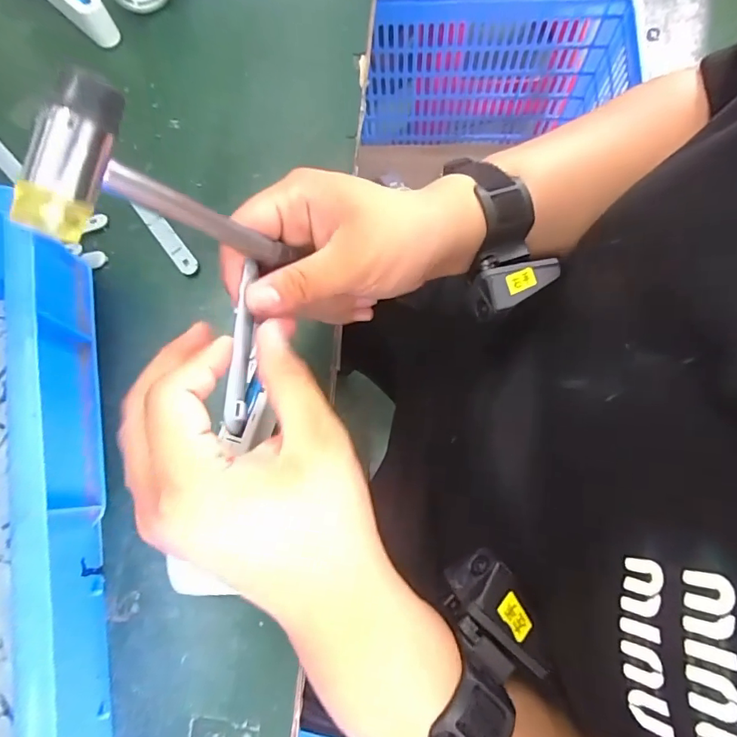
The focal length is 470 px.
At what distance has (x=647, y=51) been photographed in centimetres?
128.8

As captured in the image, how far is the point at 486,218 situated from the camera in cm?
28.8

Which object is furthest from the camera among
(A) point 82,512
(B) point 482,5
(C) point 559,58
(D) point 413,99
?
(D) point 413,99

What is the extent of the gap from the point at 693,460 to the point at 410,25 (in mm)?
971

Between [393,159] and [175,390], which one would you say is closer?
[175,390]

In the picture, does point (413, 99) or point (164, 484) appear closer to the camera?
point (164, 484)

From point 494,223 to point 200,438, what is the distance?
211mm

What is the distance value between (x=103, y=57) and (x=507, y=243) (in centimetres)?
41.7

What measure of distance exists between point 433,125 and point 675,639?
1.177 m

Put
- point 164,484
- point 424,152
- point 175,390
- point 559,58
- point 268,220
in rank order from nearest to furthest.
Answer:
1. point 164,484
2. point 175,390
3. point 268,220
4. point 559,58
5. point 424,152

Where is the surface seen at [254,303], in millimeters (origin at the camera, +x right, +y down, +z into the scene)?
(-59, -34, 245)

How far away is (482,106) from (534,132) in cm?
15.8

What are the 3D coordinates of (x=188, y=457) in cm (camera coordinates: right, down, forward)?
(-6.8, 3.4, 17.9)

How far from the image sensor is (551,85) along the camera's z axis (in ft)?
3.331

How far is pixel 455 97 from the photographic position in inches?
41.66

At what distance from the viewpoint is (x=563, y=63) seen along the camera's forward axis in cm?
95.7

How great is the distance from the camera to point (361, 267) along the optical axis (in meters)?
0.255

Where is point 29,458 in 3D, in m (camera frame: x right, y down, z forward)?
(-0.189, 0.050, 0.264)

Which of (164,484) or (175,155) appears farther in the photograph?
(175,155)

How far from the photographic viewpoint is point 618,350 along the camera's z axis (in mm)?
265

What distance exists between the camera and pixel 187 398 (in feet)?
0.649

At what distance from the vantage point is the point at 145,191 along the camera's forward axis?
0.201m

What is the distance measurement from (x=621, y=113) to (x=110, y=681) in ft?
1.714
